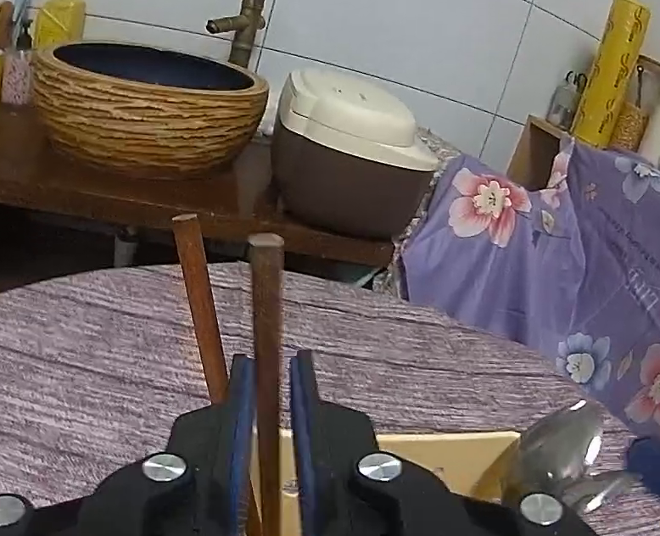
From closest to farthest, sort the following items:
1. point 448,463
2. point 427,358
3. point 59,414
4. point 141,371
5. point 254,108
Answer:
point 448,463
point 59,414
point 141,371
point 427,358
point 254,108

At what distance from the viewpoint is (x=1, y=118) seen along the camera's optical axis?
73.5 centimetres

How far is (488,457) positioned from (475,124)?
1.113 metres

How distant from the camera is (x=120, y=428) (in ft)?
1.075

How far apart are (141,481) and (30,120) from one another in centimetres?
88.4

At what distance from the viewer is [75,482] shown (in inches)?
10.94

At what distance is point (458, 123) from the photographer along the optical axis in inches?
46.86

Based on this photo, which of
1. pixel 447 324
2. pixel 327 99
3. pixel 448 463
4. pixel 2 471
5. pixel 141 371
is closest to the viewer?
pixel 448 463

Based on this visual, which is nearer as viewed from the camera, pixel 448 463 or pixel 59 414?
pixel 448 463

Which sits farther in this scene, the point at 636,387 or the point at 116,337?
the point at 636,387

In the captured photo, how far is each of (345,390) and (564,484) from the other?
0.270m

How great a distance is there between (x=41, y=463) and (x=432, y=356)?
376 mm

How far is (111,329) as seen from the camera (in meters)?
0.410

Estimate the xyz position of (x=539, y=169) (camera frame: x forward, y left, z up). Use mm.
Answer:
(1197, -520, 234)

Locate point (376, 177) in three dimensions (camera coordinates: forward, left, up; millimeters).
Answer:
(666, -61, 116)

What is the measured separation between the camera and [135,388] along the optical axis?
14.33 inches

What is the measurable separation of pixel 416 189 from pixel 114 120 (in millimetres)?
418

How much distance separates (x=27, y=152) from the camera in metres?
0.655

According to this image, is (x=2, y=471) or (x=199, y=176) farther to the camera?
(x=199, y=176)

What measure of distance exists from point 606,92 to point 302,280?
864 mm

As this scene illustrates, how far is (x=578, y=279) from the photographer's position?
2.924ft

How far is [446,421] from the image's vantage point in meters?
0.441

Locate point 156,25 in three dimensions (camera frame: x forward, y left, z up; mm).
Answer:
(923, 341, 487)
